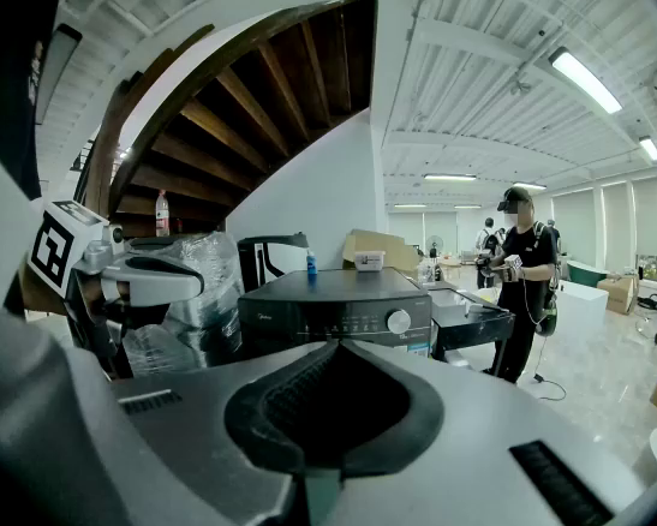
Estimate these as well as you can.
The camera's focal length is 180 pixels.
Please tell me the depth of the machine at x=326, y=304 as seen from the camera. 0.5 m
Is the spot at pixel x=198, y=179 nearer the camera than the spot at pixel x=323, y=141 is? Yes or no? yes
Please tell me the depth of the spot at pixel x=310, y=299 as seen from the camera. 0.5 m
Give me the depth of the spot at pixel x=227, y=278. 0.9 m
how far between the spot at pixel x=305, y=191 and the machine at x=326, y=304 1.6 m
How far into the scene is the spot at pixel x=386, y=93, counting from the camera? 1.2 m
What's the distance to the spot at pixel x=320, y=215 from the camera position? 1.9 m
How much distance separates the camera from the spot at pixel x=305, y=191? 1.8 m
